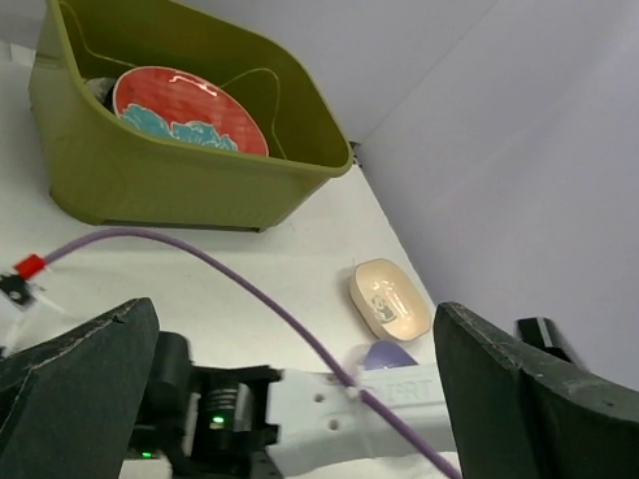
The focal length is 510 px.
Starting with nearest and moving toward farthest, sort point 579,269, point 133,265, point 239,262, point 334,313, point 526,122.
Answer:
point 133,265 < point 239,262 < point 334,313 < point 579,269 < point 526,122

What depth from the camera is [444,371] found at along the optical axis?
5.38 inches

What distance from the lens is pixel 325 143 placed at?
0.752m

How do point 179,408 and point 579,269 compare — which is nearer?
point 179,408

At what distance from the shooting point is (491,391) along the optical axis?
3.95 inches

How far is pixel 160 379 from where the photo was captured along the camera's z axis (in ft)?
0.961

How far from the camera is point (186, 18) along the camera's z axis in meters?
0.687

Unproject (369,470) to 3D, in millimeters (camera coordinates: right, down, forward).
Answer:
(61, 284, 616)

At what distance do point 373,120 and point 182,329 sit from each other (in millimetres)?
710

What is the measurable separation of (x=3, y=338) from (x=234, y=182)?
28.4 cm

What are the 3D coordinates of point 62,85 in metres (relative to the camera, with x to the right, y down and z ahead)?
(-0.246, -0.148, 0.485)

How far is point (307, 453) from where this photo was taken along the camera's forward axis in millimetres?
341

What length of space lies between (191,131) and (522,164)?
57.3cm

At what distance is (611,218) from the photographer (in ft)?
2.623

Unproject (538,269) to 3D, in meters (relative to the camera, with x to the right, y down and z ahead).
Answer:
(0.374, 0.051, 0.874)

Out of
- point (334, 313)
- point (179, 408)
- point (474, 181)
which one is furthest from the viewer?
point (474, 181)

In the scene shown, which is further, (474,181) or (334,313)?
(474,181)

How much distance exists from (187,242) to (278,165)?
6.54 inches

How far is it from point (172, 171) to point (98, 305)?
0.160 meters

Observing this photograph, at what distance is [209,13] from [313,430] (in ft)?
1.919

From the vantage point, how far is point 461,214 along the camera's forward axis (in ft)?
3.216

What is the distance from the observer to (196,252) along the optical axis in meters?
0.614

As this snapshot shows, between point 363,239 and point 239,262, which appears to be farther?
point 363,239
